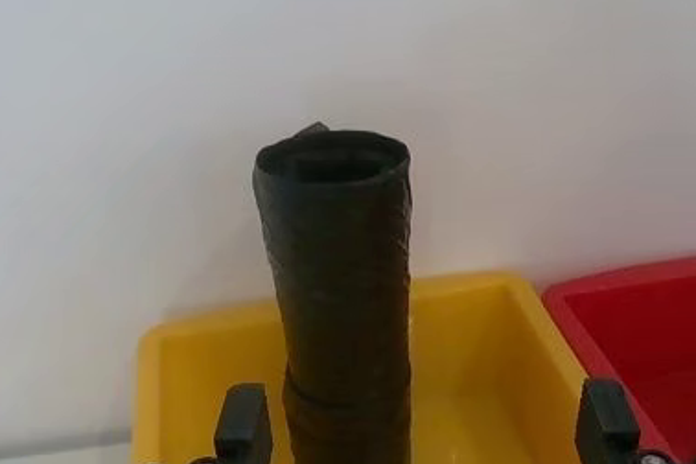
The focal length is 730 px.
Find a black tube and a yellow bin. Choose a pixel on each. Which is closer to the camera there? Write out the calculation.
Black tube: pixel (332, 188), depth ~ 22.1 cm
Yellow bin: pixel (499, 378), depth ~ 38.6 cm
Compare the depths: 22.1 < 38.6
Answer: black tube
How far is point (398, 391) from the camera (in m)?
0.288
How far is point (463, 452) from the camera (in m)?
0.364
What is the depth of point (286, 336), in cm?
27.1
